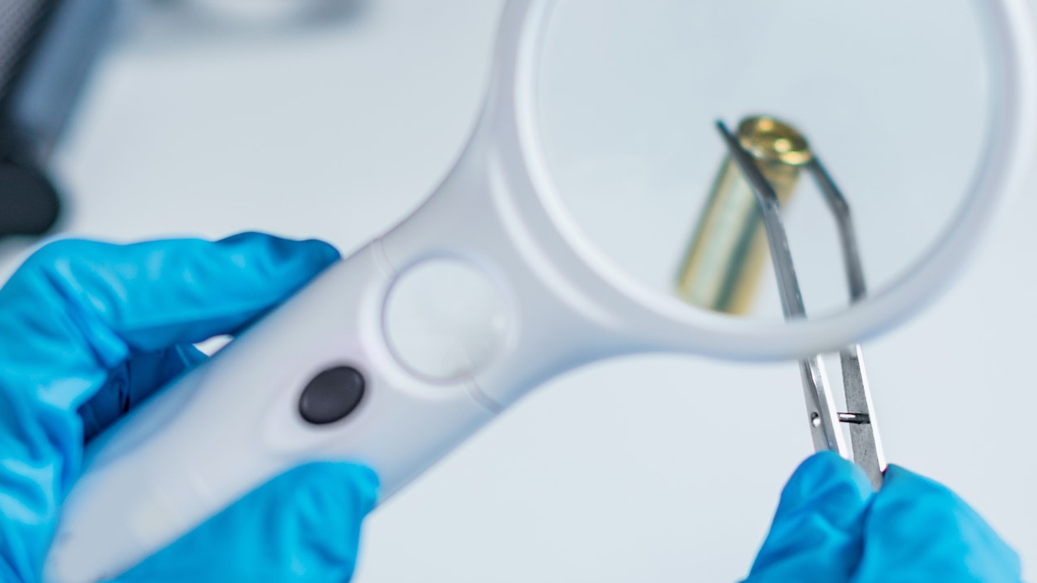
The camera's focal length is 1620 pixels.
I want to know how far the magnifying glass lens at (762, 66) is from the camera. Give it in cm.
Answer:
23.3 cm
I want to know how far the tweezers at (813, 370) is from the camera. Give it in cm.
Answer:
25.0 cm
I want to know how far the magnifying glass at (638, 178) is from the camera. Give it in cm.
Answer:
23.3 cm
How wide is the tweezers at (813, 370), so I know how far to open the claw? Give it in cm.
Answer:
1.2 cm
